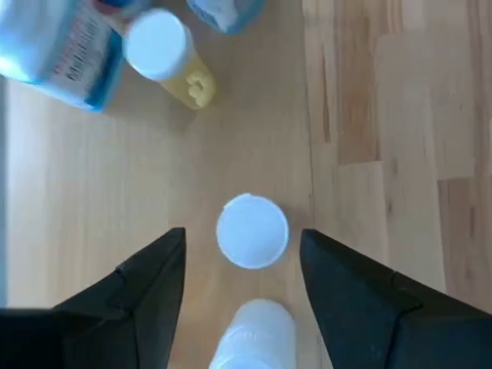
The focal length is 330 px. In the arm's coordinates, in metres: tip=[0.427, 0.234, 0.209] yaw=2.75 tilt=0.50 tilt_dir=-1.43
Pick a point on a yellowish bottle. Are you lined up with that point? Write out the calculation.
Yellowish bottle: pixel (159, 46)
Going straight down, the gripper lands at: (274, 232)
Gap right in the image: about -0.040 m
Gap up in the image: about 0.080 m
Image right, in the arm's axes = (cos(yaw), sin(yaw)) = (cos(2.75), sin(2.75)) = (-0.924, 0.382)
Image up, in the arm's axes = (-sin(yaw), cos(yaw)) = (-0.382, -0.924)
Move = gap right * image right + gap up * image up = -0.040 * (-0.924, 0.382) + 0.080 * (-0.382, -0.924) = (0.006, -0.089) m
New position = tip + move = (0.427, 0.234) + (0.006, -0.089) = (0.433, 0.145) m
Length of the move = sqrt(0.006^2 + (-0.089)^2) = 0.089 m
Lined up (within 0.02 m)? 0.089 >= 0.02, so no
